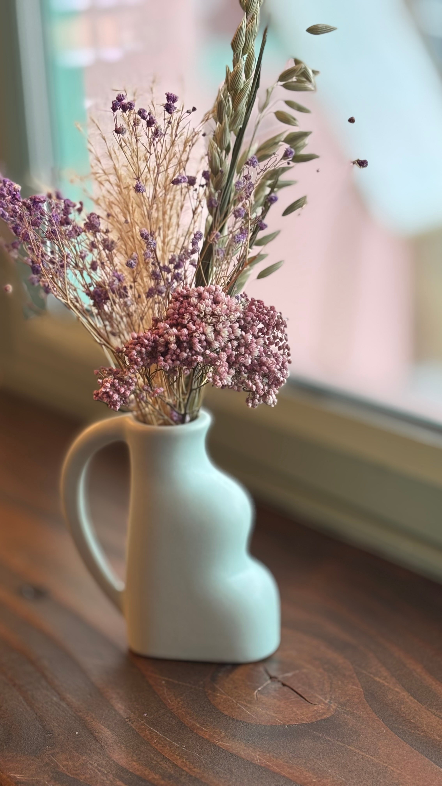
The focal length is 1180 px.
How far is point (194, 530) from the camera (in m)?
0.657
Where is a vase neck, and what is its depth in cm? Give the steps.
Location: (169, 444)
Edge pixels: (130, 448), (204, 441)
Size in pixels = √((204 - 130)² + (448 - 441)²) = 74 px
True size ≈ 4.2 cm
Depth = focal length × true size / size in pixels = 1180 × 4.2 / 74 = 67.0 cm
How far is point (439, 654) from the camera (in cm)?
69.8
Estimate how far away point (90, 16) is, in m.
0.930
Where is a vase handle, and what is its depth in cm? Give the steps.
Location: (82, 507)
Edge pixels: (86, 428), (121, 611)
Size in pixels = √((121 - 86)² + (611 - 428)²) = 186 px
True size ≈ 11.0 cm
Depth = focal length × true size / size in pixels = 1180 × 11.0 / 186 = 69.8 cm
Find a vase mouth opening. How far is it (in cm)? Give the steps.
Location: (174, 427)
Edge pixels: (131, 426), (211, 421)
Size in pixels = √((211 - 131)² + (426 - 421)²) = 80 px
True size ≈ 4.4 cm
Depth = focal length × true size / size in pixels = 1180 × 4.4 / 80 = 64.9 cm
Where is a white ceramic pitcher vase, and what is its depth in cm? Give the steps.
Location: (177, 546)
Edge pixels: (111, 419), (238, 662)
Size in pixels = √((238 - 111)² + (662 - 419)²) = 274 px
True size ≈ 15.5 cm
Depth = focal length × true size / size in pixels = 1180 × 15.5 / 274 = 66.8 cm
